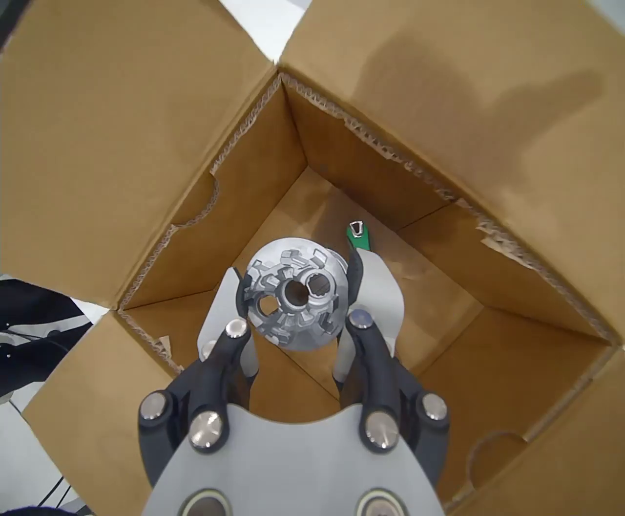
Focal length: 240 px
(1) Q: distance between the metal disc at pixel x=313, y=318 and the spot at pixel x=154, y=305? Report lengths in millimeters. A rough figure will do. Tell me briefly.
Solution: approx 187 mm
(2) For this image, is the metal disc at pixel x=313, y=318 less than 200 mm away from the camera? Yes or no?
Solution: yes
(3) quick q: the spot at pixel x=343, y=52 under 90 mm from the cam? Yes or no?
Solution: no
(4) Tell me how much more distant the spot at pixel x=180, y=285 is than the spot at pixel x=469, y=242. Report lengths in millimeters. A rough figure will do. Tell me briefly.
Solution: Depth difference is 70 mm.
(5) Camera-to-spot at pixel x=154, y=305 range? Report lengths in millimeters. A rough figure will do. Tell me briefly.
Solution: Close to 225 mm.
